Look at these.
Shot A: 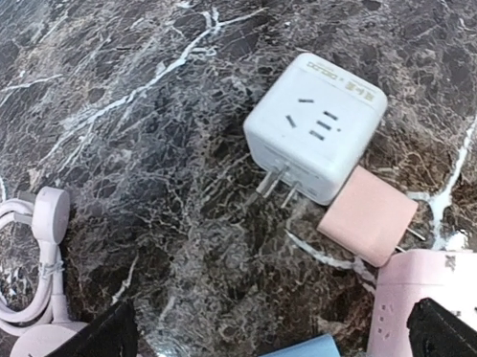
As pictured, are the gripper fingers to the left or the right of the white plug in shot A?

Left.

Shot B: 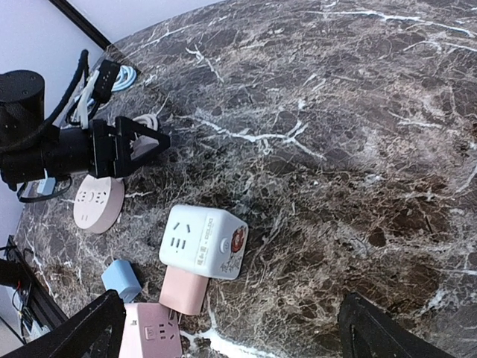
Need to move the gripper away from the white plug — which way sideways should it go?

Right.

